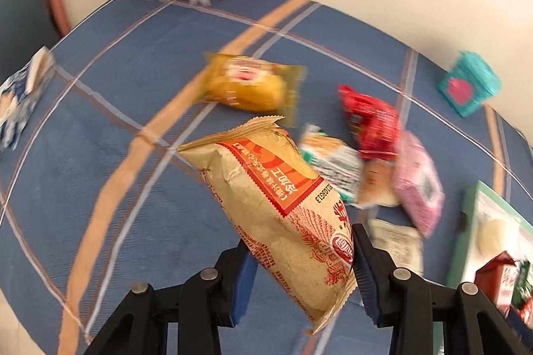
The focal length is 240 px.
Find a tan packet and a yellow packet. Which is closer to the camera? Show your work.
Tan packet: at (289, 216), depth ≈ 8.5 cm
Yellow packet: at (242, 82), depth ≈ 20.5 cm
Comparison: 8.5 < 20.5
Closer: tan packet
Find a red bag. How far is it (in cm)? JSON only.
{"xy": [373, 120], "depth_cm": 21.5}
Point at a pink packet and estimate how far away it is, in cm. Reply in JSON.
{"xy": [418, 186], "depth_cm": 17.8}
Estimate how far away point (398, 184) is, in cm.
17.2
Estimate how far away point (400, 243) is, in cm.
19.9
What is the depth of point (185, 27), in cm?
27.8
